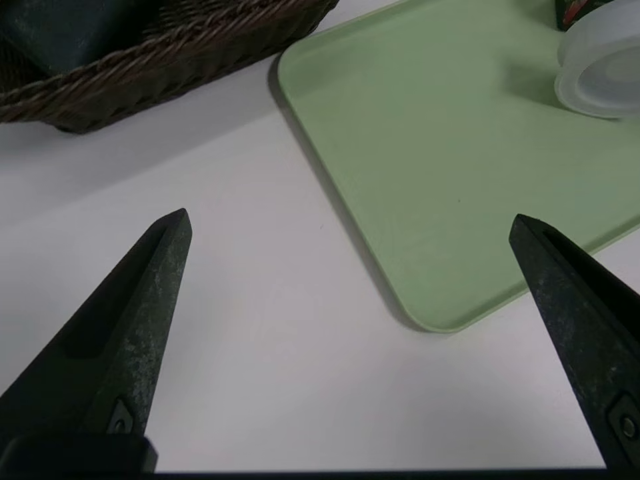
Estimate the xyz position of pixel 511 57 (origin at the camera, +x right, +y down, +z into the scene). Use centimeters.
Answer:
(17.3, -16.5, 38.8)

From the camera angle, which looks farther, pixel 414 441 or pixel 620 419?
pixel 414 441

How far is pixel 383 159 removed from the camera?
35.5 centimetres

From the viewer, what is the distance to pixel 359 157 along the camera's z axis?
35.4 centimetres

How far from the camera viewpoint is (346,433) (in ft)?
0.990

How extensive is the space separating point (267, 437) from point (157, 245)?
236mm

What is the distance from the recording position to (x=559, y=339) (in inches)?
3.93

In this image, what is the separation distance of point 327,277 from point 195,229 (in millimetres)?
108

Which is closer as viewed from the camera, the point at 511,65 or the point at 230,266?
the point at 230,266

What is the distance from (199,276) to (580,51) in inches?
13.02

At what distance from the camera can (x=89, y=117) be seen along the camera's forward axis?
0.313 meters

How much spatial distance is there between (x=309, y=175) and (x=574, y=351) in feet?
0.899

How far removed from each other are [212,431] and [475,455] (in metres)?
0.187

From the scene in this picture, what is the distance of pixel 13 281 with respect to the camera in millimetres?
312

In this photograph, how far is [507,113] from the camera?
373mm

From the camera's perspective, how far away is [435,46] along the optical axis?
386mm

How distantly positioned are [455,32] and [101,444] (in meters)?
0.426

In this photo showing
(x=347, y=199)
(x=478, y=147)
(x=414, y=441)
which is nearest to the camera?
(x=414, y=441)

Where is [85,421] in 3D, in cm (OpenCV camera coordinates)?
(-3.5, 2.7, 6.3)

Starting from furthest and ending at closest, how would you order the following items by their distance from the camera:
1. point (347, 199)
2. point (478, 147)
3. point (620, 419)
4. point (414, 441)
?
1. point (478, 147)
2. point (347, 199)
3. point (414, 441)
4. point (620, 419)

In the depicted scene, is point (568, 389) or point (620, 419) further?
point (568, 389)

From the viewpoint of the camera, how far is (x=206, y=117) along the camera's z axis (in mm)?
356

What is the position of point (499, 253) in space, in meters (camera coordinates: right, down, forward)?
(0.143, 0.011, 0.341)
